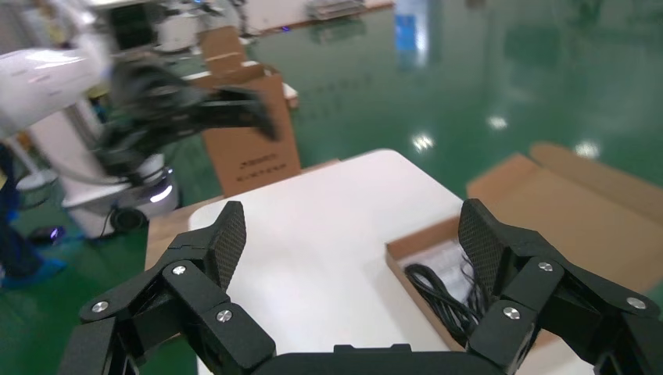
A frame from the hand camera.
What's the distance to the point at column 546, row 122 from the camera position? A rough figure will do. 8 feet.
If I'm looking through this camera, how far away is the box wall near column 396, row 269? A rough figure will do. 2 feet.
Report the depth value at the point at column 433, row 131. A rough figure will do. 9 feet.
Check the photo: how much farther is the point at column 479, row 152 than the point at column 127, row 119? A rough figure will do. 7 feet.
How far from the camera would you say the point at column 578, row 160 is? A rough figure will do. 2 feet.
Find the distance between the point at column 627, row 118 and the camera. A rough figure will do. 8 feet.
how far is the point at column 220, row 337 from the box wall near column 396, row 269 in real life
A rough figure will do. 2 feet.
